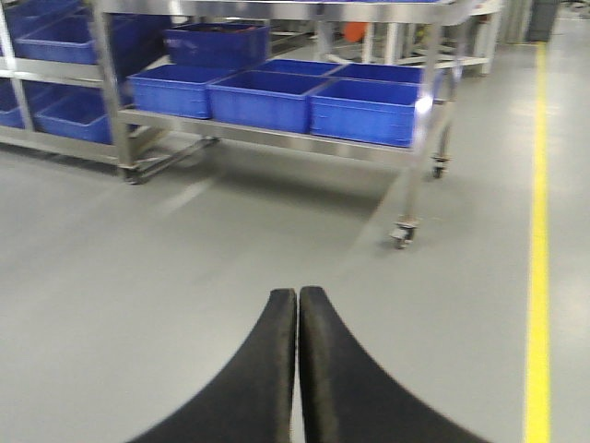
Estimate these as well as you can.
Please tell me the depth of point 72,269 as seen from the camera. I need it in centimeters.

173.8 cm

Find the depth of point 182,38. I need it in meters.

2.358 m

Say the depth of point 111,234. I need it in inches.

77.2 in

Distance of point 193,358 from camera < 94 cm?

no

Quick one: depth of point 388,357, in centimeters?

133.3 cm

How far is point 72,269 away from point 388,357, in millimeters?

1200 mm

